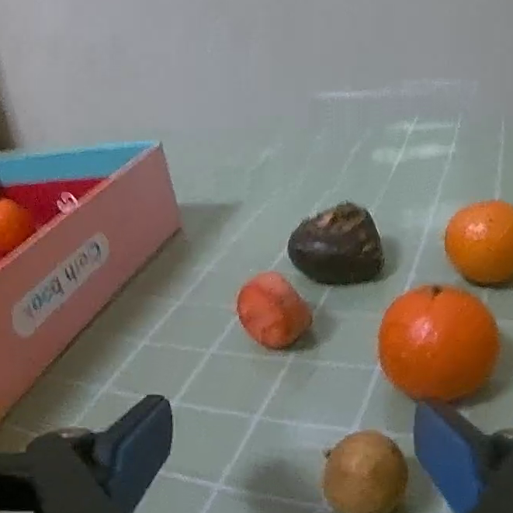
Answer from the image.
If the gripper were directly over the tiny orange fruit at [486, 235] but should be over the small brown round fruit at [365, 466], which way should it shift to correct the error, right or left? left
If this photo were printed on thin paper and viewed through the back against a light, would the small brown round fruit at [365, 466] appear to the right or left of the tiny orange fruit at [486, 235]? right
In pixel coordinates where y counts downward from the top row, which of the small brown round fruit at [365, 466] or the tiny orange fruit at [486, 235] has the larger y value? the small brown round fruit
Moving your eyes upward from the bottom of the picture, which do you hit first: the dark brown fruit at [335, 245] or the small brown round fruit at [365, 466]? the small brown round fruit
